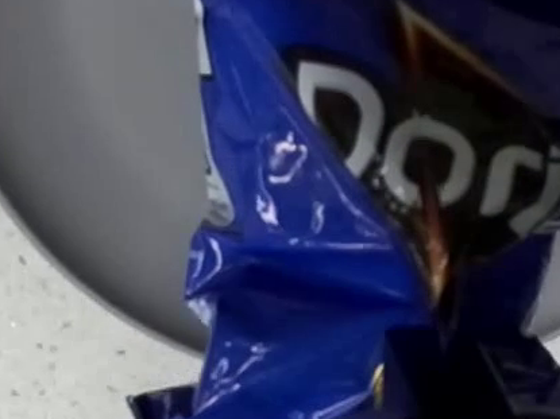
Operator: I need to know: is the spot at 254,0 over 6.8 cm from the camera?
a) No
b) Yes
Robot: b
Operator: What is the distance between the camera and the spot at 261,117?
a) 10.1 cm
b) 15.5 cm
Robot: b
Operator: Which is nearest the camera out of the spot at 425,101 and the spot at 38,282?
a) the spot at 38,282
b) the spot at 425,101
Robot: b
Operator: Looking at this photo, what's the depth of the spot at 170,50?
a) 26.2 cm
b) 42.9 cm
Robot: a
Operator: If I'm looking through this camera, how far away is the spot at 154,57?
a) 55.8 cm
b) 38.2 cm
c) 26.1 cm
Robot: c
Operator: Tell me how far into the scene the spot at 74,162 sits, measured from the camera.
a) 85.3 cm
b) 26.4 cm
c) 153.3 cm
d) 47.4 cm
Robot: b
